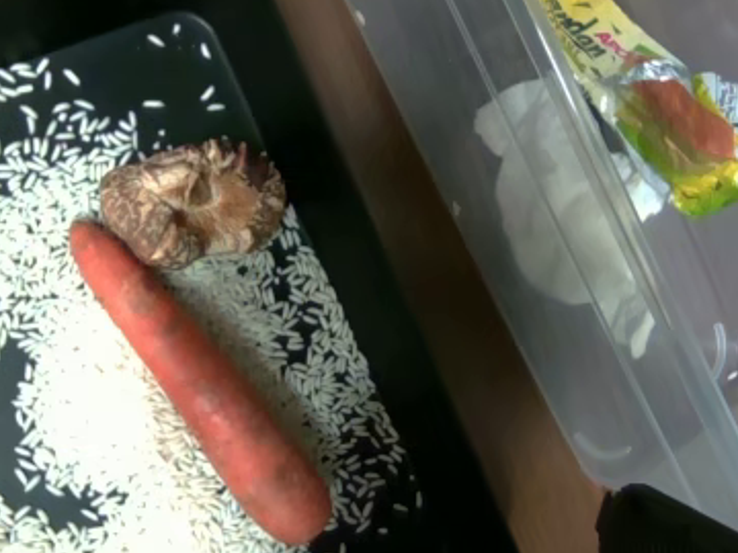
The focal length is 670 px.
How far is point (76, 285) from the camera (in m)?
0.235
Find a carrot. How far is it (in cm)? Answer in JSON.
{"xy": [265, 470], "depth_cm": 22.3}
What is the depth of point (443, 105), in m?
0.244
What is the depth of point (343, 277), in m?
0.258
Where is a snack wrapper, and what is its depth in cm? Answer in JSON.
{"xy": [702, 125], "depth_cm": 22.9}
